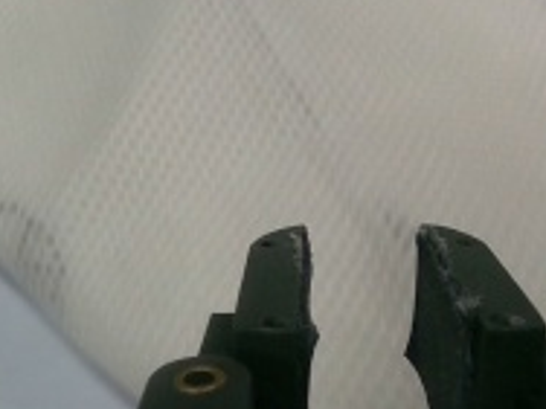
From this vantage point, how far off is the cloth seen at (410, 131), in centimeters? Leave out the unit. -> 19.8
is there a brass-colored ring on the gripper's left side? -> Yes, there's a brass-colored ring around a hole on the left side of the gripper.
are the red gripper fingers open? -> The fingers are apart, but they're dark greenish-black, not red.
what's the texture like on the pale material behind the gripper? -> It has a mesh-like texture with rows of tiny dots or holes.
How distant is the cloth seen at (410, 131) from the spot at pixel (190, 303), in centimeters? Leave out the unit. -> 8.6
